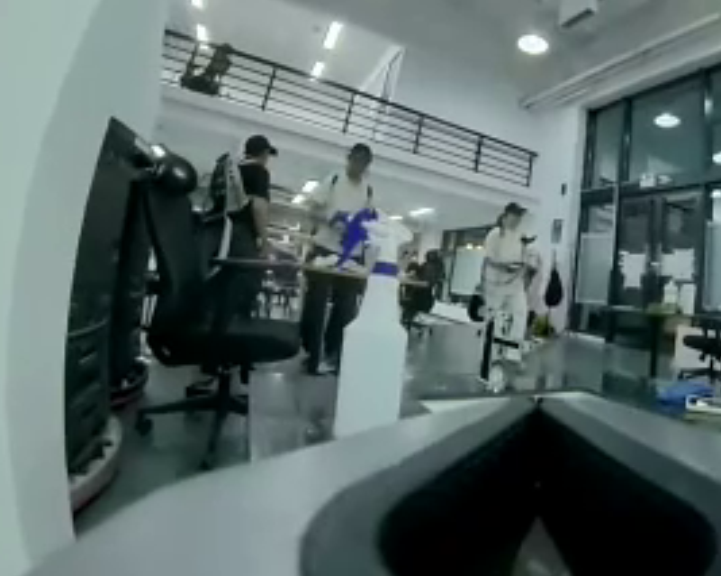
Q: Quick one: depth of the bottle seen at x=374, y=361? Tell me briefly.
A: The bottle seen at x=374, y=361 sits 0.50 m from the camera.
Q: depth of the point at x=552, y=50
Answer in a sentence.
A: Along the camera's viewing axis, the point at x=552, y=50 is 5.39 m out.
Q: Estimate the camera's range to the point at x=398, y=14. Tell me briefly.
A: The point at x=398, y=14 sits 5.74 m from the camera.
Q: Where along the depth axis is the point at x=689, y=401, counting from the camera? Answer in a sentence.
A: The distance between the lens and the point at x=689, y=401 is 0.64 m.
Q: distance from the bottle seen at x=374, y=361 to the point at x=398, y=14? Answer in a sentence.
A: The vector from the bottle seen at x=374, y=361 to the point at x=398, y=14 has a length of 6.82 m.
Q: What's the distance to the point at x=376, y=220 from the camera position? Answer in a sentence.
A: From where the picture was taken, the point at x=376, y=220 is about 0.53 m away.
